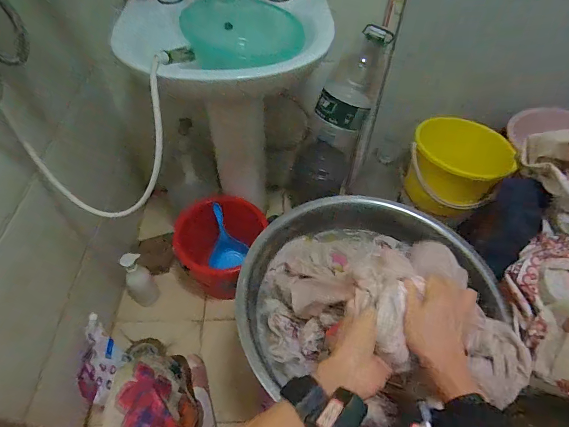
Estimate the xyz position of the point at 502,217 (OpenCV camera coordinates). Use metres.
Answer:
(0.621, 0.011, 1.002)

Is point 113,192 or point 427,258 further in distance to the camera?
point 113,192

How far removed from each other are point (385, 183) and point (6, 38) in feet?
4.065

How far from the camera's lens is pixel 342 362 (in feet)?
1.243

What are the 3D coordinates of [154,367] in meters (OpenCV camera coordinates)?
(-0.230, 0.273, 0.587)

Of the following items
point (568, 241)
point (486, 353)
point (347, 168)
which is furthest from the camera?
point (347, 168)

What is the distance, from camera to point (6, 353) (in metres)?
0.720

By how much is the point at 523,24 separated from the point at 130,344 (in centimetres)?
185.2

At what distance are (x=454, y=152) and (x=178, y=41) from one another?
894mm

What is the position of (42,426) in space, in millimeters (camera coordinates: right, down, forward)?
(-635, 558, 853)

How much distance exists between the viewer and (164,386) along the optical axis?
0.563 meters

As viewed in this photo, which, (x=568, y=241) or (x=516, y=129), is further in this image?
(x=516, y=129)

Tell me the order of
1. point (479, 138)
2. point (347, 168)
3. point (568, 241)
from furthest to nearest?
1. point (347, 168)
2. point (479, 138)
3. point (568, 241)

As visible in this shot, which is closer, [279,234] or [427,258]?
[427,258]

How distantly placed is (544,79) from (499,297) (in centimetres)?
120.5

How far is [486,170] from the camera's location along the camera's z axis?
1091 mm

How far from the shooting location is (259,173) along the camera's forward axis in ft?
4.330

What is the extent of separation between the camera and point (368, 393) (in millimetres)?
362

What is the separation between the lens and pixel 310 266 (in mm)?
586

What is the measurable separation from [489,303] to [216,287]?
837 millimetres

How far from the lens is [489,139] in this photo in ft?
3.519

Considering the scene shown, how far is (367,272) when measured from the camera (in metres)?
0.456

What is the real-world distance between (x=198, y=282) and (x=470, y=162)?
98.7 cm
